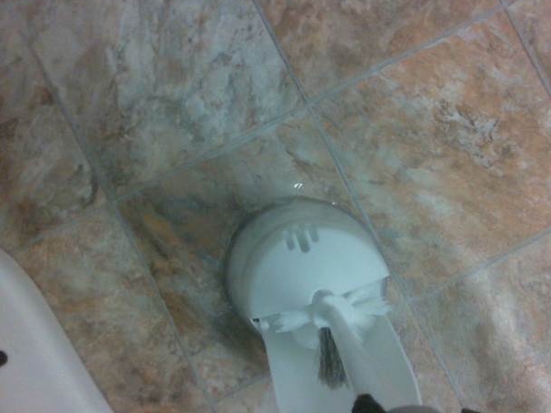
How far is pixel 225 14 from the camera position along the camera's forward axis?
49.3cm

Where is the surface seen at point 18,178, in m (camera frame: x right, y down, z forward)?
(-0.225, -0.024, 0.488)

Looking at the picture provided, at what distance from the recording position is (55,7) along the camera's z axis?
493 millimetres

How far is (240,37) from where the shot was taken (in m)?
0.49

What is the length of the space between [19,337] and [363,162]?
0.33 m

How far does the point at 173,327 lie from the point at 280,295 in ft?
0.67

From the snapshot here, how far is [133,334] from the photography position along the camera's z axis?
0.49m

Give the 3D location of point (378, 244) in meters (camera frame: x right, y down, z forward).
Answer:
(0.091, 0.033, 0.486)

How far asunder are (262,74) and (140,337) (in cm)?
25.6

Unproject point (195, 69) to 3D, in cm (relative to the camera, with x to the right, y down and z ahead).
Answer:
(-7.1, -12.2, 49.2)

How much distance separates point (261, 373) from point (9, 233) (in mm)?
253

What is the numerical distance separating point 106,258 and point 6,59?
0.645ft

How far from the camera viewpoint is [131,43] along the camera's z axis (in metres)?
0.49

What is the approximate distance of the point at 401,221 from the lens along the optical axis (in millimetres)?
486

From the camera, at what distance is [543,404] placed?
0.48m

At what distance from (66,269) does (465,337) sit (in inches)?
13.84

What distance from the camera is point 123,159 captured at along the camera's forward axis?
0.49 meters

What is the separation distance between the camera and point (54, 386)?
18.27 inches
